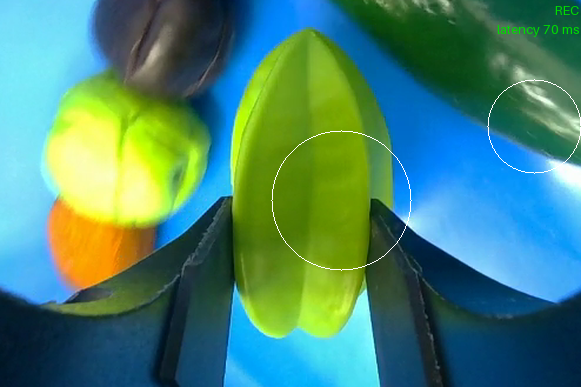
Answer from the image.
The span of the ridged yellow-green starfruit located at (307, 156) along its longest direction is 9.2 cm.
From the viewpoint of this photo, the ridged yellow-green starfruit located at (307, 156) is 12.4 cm away.
